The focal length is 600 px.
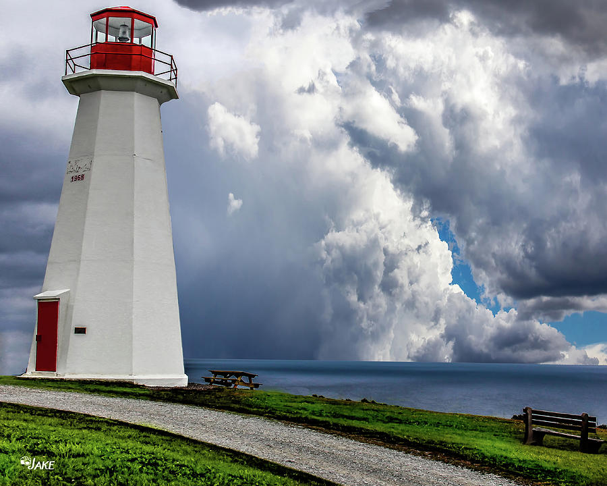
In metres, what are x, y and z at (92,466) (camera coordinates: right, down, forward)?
(-3.03, 3.20, 8.62)

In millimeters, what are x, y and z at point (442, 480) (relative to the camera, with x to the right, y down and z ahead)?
(2394, 4087, 10344)

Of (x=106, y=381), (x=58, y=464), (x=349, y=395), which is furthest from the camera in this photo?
(x=349, y=395)

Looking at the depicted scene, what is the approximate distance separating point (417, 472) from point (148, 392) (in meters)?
9.68

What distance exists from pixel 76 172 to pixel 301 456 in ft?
48.7

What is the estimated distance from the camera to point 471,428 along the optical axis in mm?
17453

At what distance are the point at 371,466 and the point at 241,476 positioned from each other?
2821mm

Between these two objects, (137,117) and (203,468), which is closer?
(203,468)

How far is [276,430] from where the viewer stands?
44.9ft

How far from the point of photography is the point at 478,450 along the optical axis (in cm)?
1327

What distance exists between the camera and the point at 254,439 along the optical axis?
12391 millimetres

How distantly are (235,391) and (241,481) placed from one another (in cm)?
1215

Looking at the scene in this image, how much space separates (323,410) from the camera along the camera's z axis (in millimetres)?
18188

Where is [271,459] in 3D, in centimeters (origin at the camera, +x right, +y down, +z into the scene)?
(-58, 388, 1081)

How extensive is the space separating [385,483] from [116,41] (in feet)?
65.0

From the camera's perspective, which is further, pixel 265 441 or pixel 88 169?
pixel 88 169

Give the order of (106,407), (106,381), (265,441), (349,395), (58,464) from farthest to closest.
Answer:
(349,395), (106,381), (106,407), (265,441), (58,464)

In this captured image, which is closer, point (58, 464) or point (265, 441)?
point (58, 464)

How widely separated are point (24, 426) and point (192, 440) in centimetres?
304

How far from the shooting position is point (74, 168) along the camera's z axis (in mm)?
21875

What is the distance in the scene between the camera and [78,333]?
20.5m

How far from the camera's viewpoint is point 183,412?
49.3 ft

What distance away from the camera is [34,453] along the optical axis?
29.0 ft
